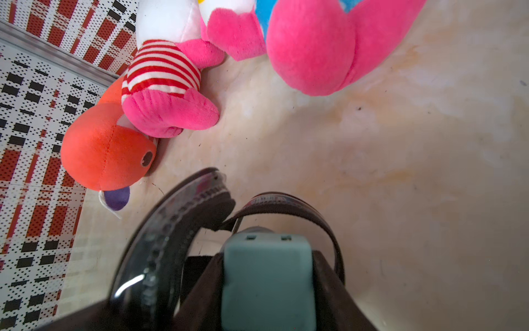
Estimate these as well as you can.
Give the depth of the orange plush seen at column 107, row 153 relative to the camera. Use centimeters.
21.6 centimeters.
On which side, left or right, of the fingers is the orange plush seen at column 107, row 153?
Left.
